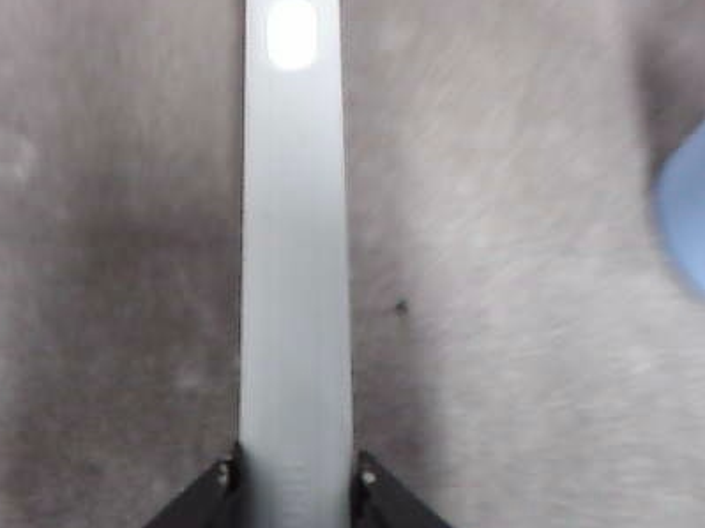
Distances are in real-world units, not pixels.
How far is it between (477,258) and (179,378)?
3.31 inches

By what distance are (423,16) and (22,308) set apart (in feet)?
0.455

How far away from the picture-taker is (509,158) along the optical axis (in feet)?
0.745

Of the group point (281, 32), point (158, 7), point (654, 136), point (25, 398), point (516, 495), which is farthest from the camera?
point (654, 136)

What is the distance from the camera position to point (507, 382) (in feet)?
0.659

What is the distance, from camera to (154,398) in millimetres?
174

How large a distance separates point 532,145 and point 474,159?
1.9 cm

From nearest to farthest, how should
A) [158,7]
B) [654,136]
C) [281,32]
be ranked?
[281,32] → [158,7] → [654,136]

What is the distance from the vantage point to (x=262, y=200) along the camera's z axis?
13.1 cm

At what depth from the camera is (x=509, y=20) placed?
9.70 inches

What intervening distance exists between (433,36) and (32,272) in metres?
0.130

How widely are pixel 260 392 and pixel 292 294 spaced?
16 millimetres

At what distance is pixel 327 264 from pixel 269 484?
3.6 centimetres

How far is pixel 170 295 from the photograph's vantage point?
0.184 meters

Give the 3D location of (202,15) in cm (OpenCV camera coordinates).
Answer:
(-4.0, -6.6, 21.6)

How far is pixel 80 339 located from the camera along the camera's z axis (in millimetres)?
174

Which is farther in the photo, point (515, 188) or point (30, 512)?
point (515, 188)

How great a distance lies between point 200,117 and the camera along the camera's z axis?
0.671 feet

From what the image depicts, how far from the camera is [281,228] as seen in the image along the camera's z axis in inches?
5.07

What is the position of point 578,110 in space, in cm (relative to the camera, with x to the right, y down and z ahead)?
(6.5, -4.4, 24.1)

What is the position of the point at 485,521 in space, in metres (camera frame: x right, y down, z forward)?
(0.031, 0.060, 0.185)

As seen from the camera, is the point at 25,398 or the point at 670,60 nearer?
the point at 25,398

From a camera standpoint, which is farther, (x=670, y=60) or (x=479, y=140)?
(x=670, y=60)
